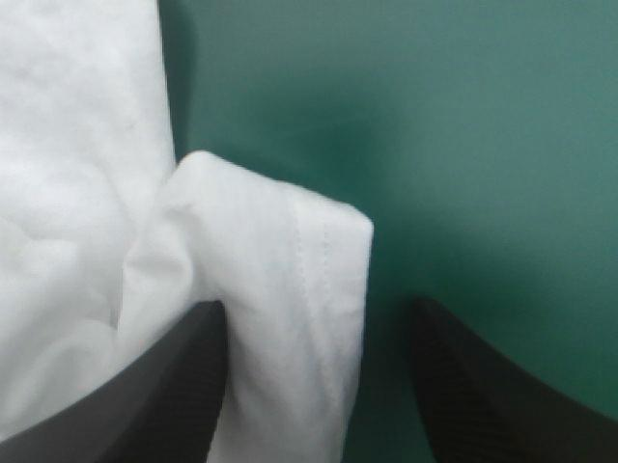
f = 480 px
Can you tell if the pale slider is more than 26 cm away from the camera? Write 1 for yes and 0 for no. I don't see the pale slider anywhere in the frame.
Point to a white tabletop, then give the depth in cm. I can't tell, because I don't see any white tabletop.
